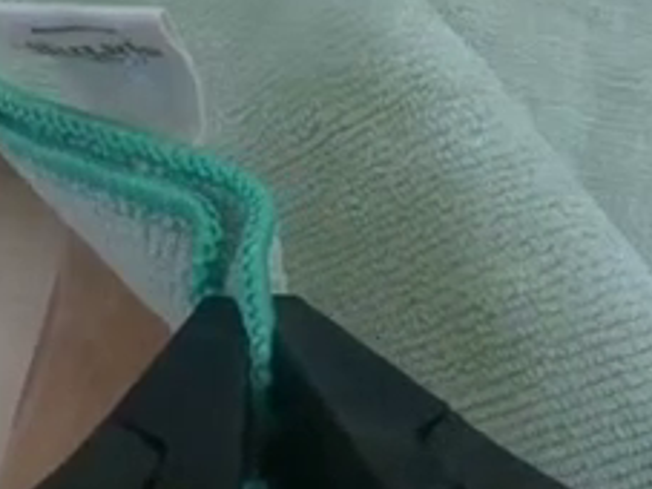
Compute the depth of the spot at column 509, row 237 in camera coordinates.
15.5 cm.
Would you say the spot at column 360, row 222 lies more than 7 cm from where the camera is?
Yes.
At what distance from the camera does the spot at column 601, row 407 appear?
15.4 cm.
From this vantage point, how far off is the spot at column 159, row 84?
15.4 cm.
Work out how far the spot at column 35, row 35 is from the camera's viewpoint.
15.6 cm.
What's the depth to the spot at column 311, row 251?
15.6 cm.
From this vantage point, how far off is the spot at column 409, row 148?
15.6 cm.
